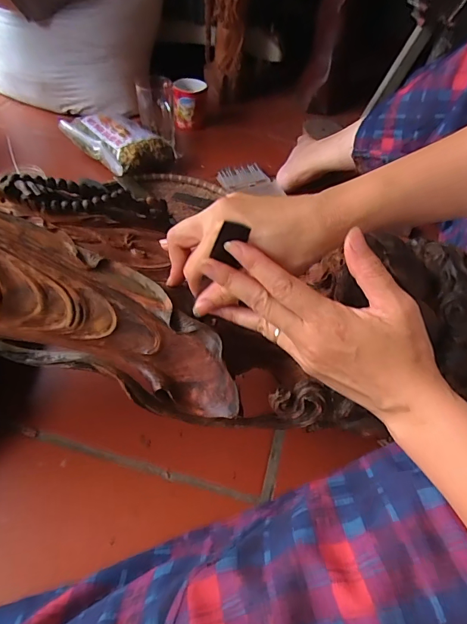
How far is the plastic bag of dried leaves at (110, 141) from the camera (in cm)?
83.3
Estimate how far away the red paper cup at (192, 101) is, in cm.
93.9
